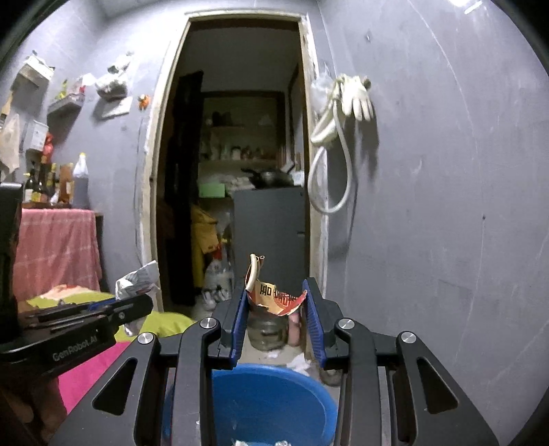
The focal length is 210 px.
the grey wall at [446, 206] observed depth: 335 mm
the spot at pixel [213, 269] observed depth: 1634 mm
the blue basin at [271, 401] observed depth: 326 mm
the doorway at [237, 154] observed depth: 2002 mm
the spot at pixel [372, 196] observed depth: 641 mm
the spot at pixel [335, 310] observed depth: 89 mm
